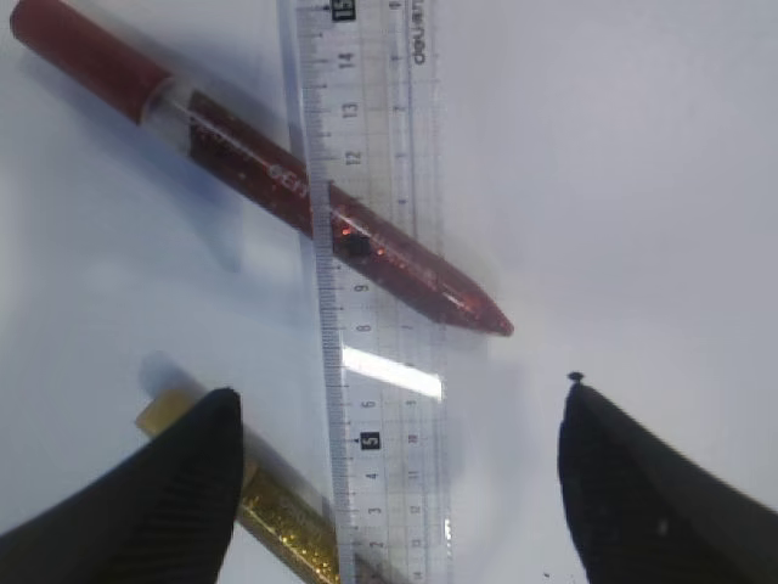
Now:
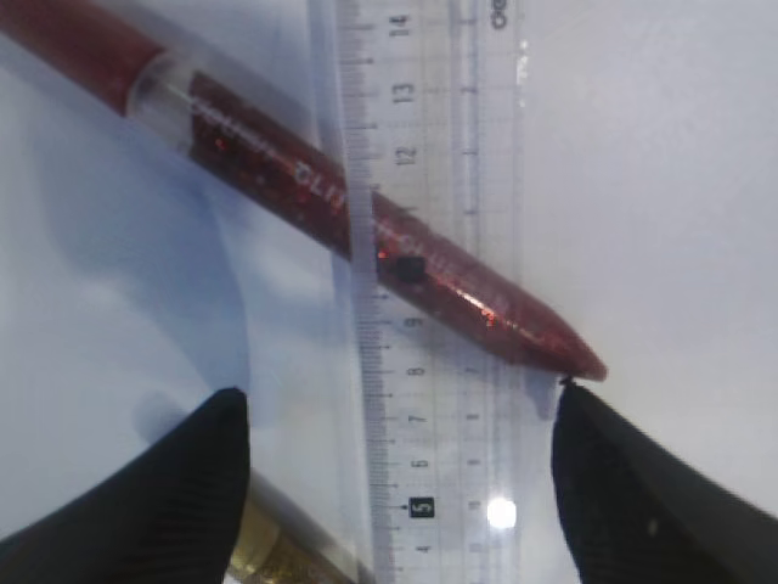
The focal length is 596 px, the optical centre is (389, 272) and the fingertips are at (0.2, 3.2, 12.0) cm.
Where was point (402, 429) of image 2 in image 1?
[353, 375]
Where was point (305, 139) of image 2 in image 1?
[277, 143]
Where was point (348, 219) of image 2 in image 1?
[310, 207]
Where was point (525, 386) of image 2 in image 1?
[450, 340]
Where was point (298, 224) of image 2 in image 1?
[271, 210]
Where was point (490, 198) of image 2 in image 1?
[418, 190]
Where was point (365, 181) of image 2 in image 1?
[322, 177]
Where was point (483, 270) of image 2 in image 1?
[415, 247]
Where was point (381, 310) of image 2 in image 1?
[335, 279]
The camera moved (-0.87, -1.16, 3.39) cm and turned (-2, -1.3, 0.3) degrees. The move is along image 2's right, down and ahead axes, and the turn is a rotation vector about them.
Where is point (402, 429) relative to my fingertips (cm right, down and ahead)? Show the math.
In image 1: (353, 375)
Lens distortion: small
Without the rotation = (353, 375) rotated by (2, 1.3, -0.3) degrees = (367, 354)
Shift in y = 354 - 429 = -75 px
Pixels from centre = 354 - 272 = 82 px
Depth = (focal length · move down - pixels from centre · move ahead) / shift = (596 · (-1.16) - 82 · 3.39) / (-75) = (-691.36 - 277.98) / (-75) = -969.34 / (-75) = 12.9 cm
Right of the camera = (x - centre x) · depth / focal length = (402 - 389) · 12.9 / 596 = 0.3 cm
Down from the camera = (y - centre y) · depth / focal length = (429 - 272) · 12.9 / 596 = 3.4 cm
Offset = (right, down, depth) - fingertips = (0.3, 3.4, 12.9) - (0.2, 3.2, 12.0) = (0.1, 0.2, 0.9) cm
Would the fingertips close on that exact spot? maybe
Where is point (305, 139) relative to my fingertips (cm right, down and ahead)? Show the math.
In image 1: (277, 143)
Lens distortion: small
Without the rotation = (277, 143) rotated by (2, 1.3, -0.3) degrees = (289, 122)
Shift in y = 122 - 139 = -17 px
Pixels from centre = 122 - 272 = -150 px
Depth = (focal length · move down - pixels from centre · move ahead) / shift = (596 · (-1.16) - (-150) · 3.39) / (-17) = (-691.36 - (-508.5)) / (-17) = -182.86 / (-17) = 10.8 cm
Right of the camera = (x - centre x) · depth / focal length = (305 - 389) · 10.8 / 596 = -1.5 cm
Down from the camera = (y - centre y) · depth / focal length = (139 - 272) · 10.8 / 596 = -2.4 cm
Offset = (right, down, depth) - fingertips = (-1.5, -2.4, 10.8) - (0.2, 3.2, 12.0) = (-1.7, -5.6, -1.2) cm
Would the fingertips close on that exact spot? no
